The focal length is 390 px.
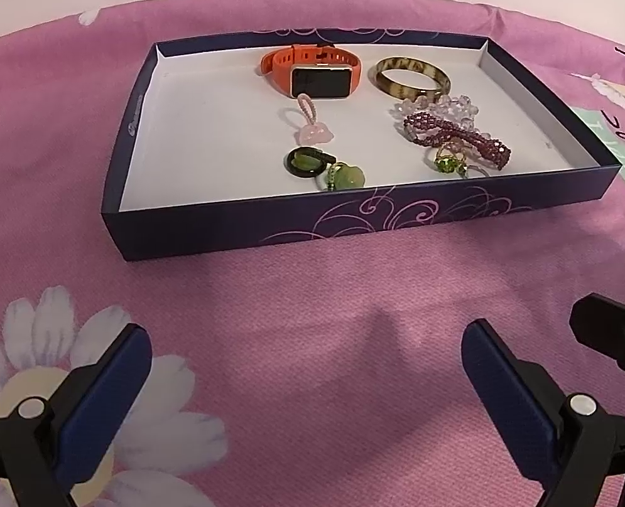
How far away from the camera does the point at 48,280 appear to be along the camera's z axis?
0.15 metres

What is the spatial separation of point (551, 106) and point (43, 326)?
355 mm

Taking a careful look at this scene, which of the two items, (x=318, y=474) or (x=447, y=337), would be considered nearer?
(x=318, y=474)

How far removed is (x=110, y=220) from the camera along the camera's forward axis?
143 mm

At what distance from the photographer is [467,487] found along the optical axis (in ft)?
0.38

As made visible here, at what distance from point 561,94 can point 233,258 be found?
34.5 centimetres

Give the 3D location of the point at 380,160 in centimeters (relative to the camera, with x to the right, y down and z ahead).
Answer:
(4.0, -5.4, 21.7)

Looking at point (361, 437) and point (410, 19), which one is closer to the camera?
point (361, 437)

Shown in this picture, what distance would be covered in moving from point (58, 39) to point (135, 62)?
0.10m

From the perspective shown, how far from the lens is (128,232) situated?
0.495 ft

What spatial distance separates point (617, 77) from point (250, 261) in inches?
23.70

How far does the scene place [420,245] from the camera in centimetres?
18.2

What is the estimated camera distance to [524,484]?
0.370 feet

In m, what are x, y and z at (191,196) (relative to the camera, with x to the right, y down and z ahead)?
(-0.062, -0.029, 0.191)

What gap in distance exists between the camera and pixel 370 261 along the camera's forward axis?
0.17 m

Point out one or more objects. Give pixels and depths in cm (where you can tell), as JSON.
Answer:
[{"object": "orange watch", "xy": [311, 71], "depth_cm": 23.7}, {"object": "mottled bangle", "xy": [410, 76]}, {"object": "pink charm", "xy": [311, 128], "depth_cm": 21.5}, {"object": "green charm", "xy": [348, 176], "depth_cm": 19.2}, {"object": "purple beads", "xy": [459, 134], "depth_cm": 22.1}, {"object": "tray", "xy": [239, 228], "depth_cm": 16.3}]

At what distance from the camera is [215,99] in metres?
0.24

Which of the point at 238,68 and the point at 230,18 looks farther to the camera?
the point at 230,18
